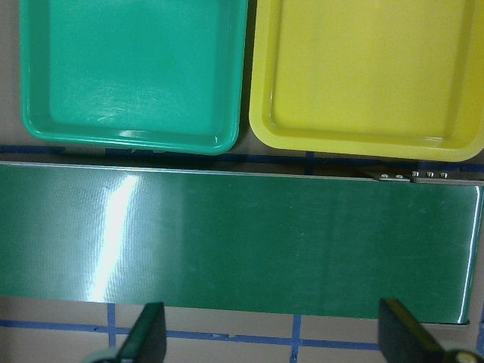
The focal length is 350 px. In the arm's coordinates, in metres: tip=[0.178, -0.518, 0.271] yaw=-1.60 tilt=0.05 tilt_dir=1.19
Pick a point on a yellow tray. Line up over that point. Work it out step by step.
Yellow tray: at (367, 77)
Spot straight below the gripper: (264, 218)
Offset right in the image ~ 0.119 m
Offset up in the image ~ 0.151 m
Image right, in the arm's axes = (cos(yaw), sin(yaw)) = (cos(-1.60), sin(-1.60)) = (-0.029, -1.000)
Image up, in the arm's axes = (-sin(yaw), cos(yaw)) = (1.000, -0.029)
Move = offset right * image right + offset up * image up = 0.119 * (-0.029, -1.000) + 0.151 * (1.000, -0.029) = (0.148, -0.123) m
Target = tip + move = (0.178, -0.518) + (0.148, -0.123) = (0.326, -0.641) m
Distance to move = sqrt(0.148**2 + (-0.123)**2) = 0.192 m
Lined up before moving (within 0.02 m)? 0.192 >= 0.02, so no
